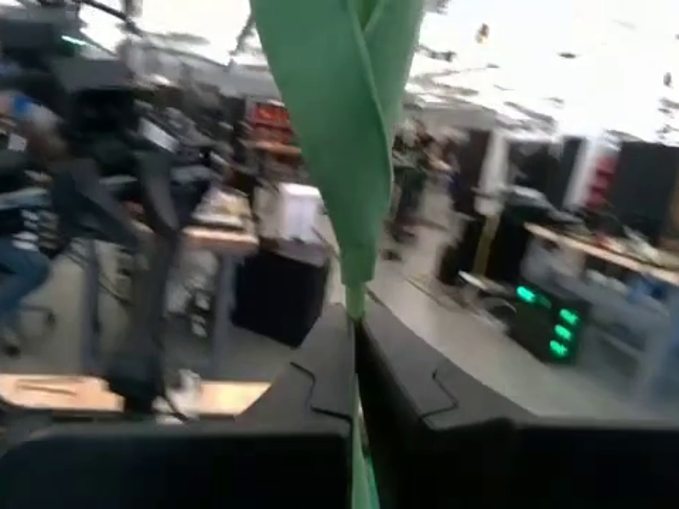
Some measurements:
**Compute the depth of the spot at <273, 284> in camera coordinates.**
273.5 cm.

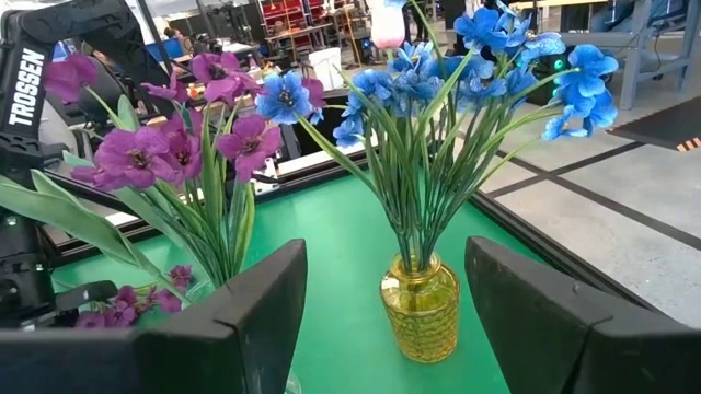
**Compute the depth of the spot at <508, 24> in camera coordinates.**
22.7 cm.

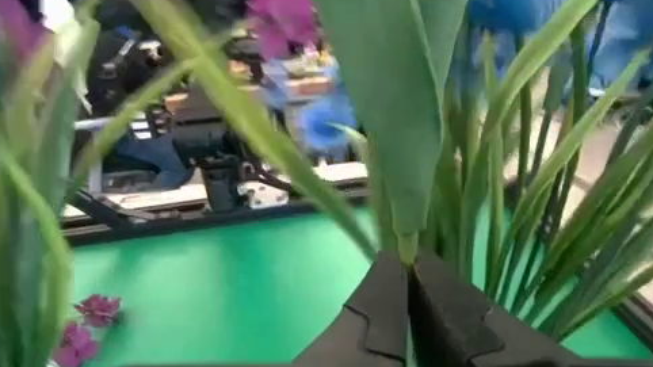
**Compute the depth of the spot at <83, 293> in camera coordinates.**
49.5 cm.

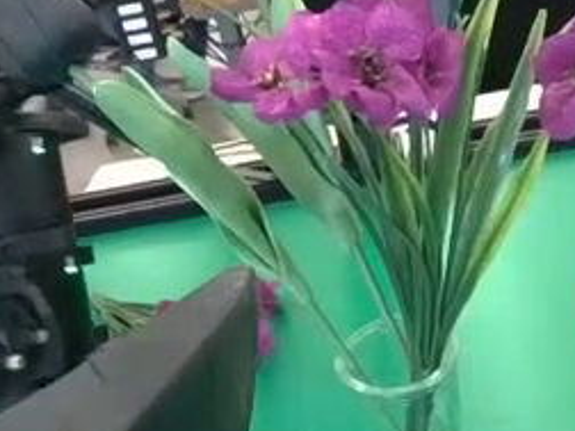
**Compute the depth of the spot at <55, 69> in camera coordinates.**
29.6 cm.

